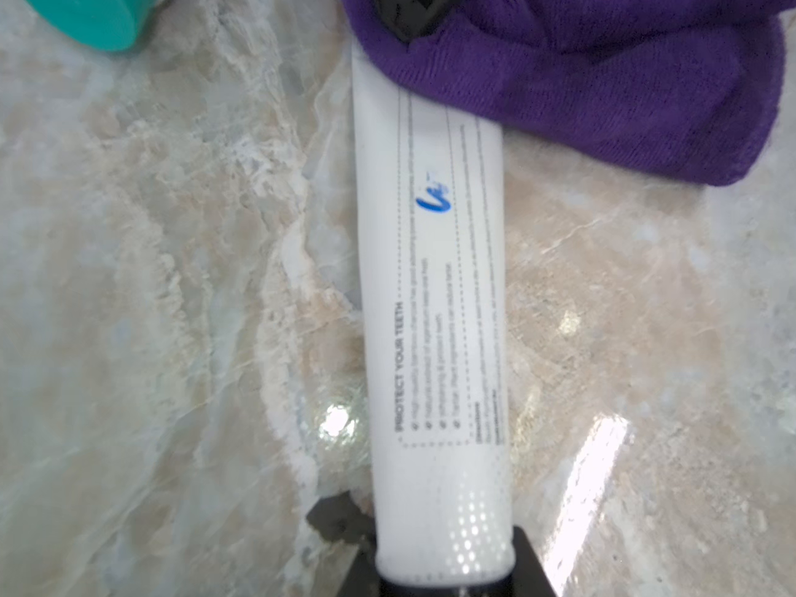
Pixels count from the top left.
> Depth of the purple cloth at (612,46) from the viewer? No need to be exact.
5 inches.
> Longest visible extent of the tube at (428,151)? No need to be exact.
5 inches.
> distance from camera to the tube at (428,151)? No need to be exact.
5 inches.
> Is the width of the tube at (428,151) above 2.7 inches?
No.
